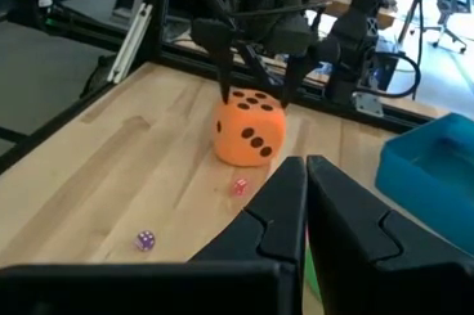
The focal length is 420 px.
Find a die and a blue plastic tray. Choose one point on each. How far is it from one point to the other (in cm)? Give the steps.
Die: at (251, 118), depth ≈ 52.3 cm
Blue plastic tray: at (460, 175), depth ≈ 68.7 cm
Offset across the image ≈ 34.9 cm
Depth offset = 68.7 - 52.3 = 16.4 cm
Straight-line distance = √(offset across the image² + depth offset²) = √(34.9² + 16.4²) = 38.6 cm
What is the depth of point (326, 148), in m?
0.657
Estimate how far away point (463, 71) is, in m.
4.326
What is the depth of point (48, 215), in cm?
41.2
